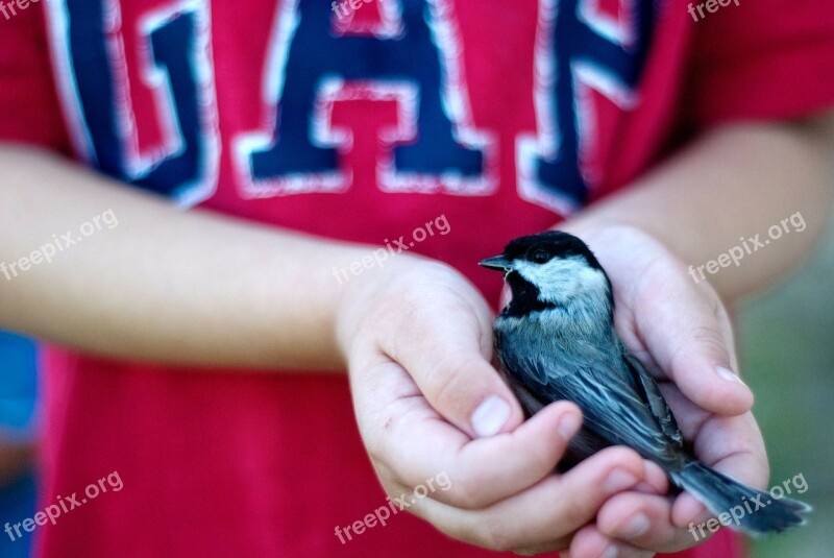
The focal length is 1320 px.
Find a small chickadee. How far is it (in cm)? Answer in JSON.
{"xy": [602, 371], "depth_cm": 33.3}
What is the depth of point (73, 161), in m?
0.349
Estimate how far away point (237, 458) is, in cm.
34.5
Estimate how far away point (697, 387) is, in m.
0.297
